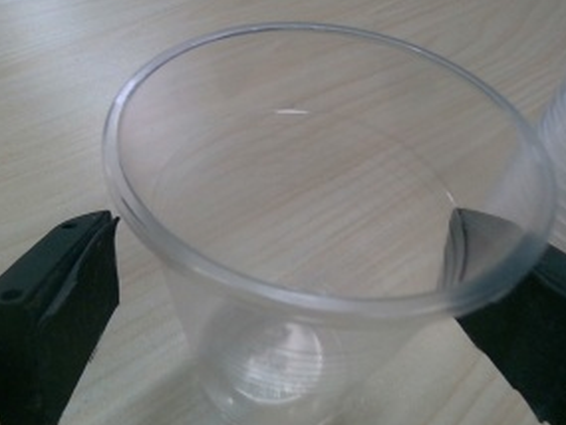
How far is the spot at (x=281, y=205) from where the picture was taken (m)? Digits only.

0.186

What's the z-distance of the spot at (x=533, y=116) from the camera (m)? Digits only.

0.254

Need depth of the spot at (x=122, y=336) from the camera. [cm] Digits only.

13.9

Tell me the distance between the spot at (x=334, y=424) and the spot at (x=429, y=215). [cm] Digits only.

10.0

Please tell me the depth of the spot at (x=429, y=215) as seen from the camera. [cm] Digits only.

19.4

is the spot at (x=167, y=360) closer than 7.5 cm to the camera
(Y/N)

N

